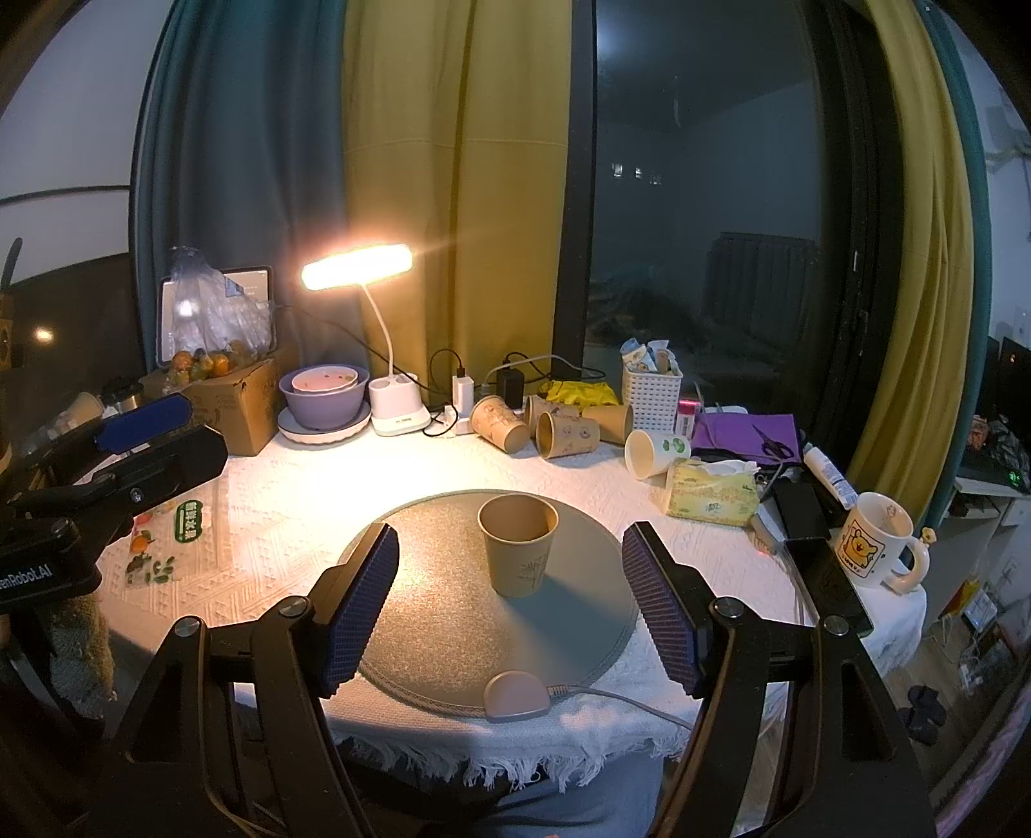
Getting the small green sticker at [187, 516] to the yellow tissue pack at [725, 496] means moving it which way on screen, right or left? right
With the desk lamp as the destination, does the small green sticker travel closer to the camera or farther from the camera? farther
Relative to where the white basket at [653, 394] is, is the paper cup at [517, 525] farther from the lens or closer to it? closer
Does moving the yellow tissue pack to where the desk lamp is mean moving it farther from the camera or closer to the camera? farther
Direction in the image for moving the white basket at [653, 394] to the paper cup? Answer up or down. down
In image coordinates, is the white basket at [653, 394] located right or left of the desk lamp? right
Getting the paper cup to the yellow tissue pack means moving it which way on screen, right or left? right
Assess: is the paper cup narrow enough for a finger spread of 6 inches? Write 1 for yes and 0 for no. 1
